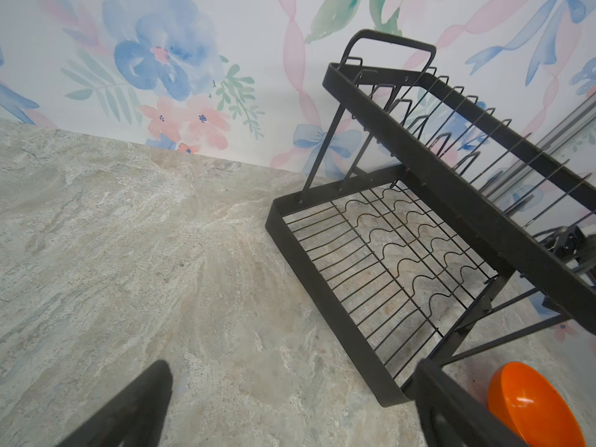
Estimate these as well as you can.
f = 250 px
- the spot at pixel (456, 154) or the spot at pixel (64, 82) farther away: the spot at pixel (456, 154)
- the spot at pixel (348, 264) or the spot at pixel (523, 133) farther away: the spot at pixel (523, 133)
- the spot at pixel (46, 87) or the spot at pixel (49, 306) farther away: the spot at pixel (46, 87)
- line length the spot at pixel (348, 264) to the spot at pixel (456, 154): 39.5 cm
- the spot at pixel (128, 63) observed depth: 36.9 cm
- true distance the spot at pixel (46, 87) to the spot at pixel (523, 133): 90.9 cm
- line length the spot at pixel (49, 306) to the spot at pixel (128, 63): 32.3 cm
